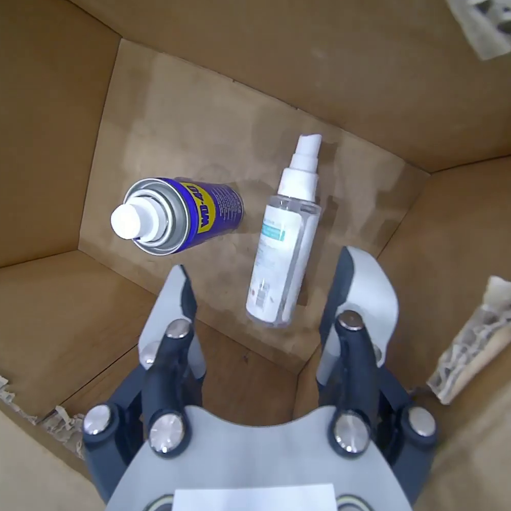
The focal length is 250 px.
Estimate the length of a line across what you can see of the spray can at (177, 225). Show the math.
Actual size: about 4.3 cm
Opposite edges: (177, 179), (177, 252)
Size in the image = 252 - 179 = 73 px
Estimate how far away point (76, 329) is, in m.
0.197
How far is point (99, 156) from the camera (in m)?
0.247
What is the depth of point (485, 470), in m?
0.064
